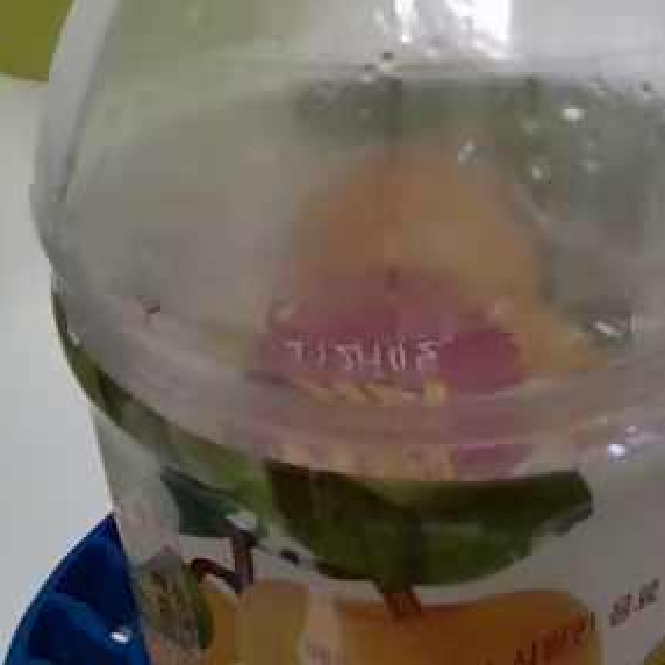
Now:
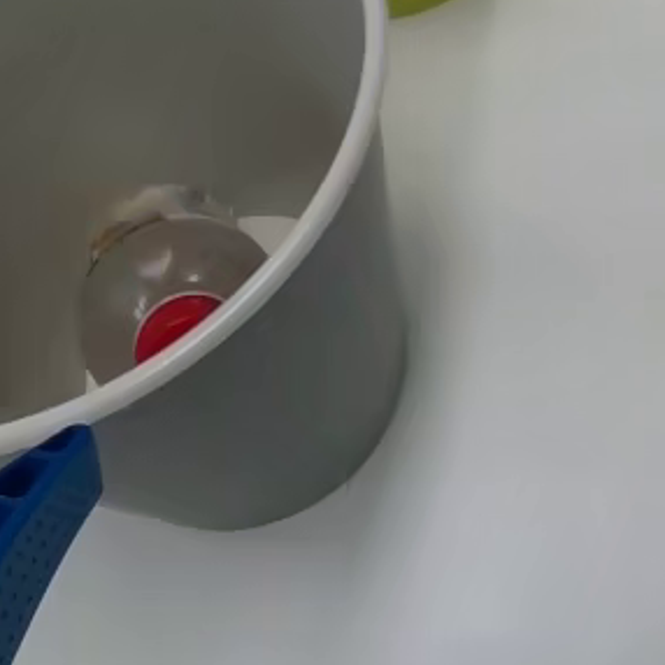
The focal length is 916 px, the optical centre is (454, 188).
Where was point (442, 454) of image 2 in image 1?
out of view
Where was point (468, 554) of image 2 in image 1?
out of view
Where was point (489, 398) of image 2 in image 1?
out of view
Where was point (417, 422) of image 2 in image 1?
out of view
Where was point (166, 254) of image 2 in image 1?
out of view
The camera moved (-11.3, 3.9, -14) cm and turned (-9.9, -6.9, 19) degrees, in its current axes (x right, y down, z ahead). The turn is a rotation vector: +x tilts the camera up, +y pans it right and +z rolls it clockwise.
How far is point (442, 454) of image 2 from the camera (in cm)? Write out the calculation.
Match in image 1: out of view, so can't triangulate
Estimated depth ≈ 41.0 cm
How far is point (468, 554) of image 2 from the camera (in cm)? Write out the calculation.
Match in image 1: out of view, so can't triangulate
Estimated depth ≈ 38.7 cm
